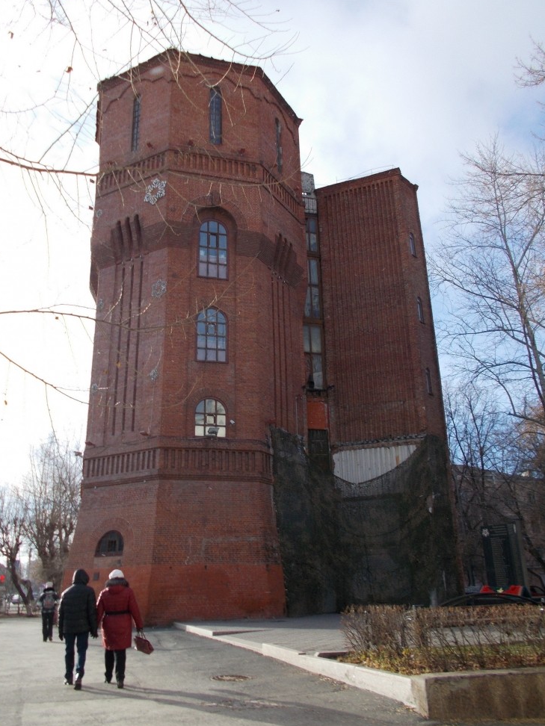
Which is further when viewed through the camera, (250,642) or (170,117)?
(170,117)

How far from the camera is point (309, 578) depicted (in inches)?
766

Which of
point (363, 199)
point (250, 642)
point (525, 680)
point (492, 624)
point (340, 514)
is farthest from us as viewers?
point (363, 199)

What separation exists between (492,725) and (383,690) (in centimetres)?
128

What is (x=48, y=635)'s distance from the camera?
14.7m

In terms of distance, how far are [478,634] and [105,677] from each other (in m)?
4.38

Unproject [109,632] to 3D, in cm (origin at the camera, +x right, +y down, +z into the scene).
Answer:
(-186, 308, 750)

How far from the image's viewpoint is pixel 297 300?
965 inches

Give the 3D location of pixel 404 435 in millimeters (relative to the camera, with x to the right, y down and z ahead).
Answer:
(4744, 2612, 23568)

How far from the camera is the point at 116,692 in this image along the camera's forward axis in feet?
22.9

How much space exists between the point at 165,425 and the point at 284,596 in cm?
585

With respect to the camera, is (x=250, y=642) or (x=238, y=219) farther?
(x=238, y=219)

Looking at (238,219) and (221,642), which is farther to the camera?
(238,219)

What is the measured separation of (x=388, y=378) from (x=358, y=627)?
56.0ft

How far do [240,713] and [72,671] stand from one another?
8.19 ft

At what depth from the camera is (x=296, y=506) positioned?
2016 cm

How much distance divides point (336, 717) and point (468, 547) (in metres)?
32.4

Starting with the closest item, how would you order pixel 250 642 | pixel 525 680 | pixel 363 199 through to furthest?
pixel 525 680
pixel 250 642
pixel 363 199

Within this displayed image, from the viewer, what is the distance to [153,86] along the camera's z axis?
903 inches

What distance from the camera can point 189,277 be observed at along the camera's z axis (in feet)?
67.6

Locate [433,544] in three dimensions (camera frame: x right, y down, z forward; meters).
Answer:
(5.26, 5.94, 21.55)

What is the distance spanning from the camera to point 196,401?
19.4 m

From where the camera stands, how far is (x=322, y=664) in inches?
314
